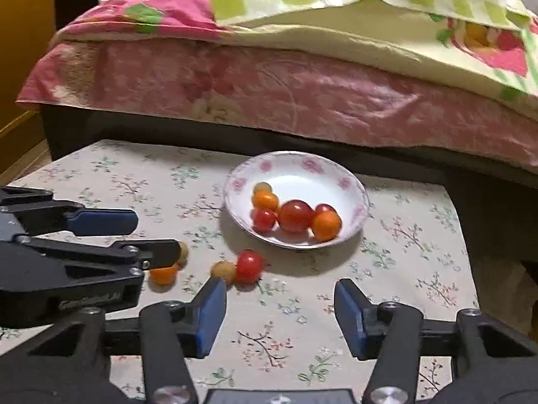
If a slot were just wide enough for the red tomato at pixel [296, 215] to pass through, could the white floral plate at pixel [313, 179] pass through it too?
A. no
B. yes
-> A.
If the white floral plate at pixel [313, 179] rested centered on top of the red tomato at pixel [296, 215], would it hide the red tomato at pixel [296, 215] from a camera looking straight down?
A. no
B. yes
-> B.
